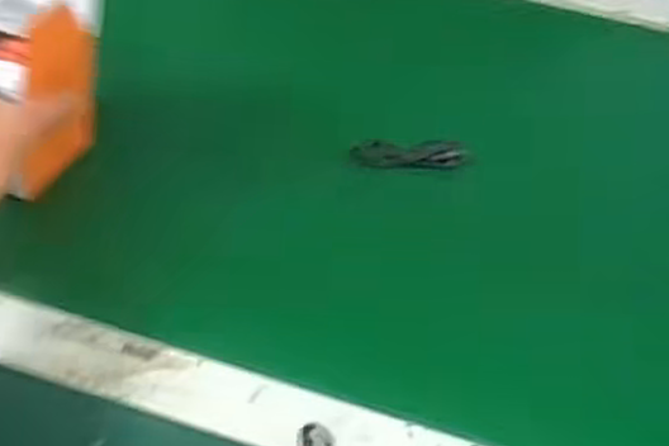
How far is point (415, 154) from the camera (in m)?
0.664
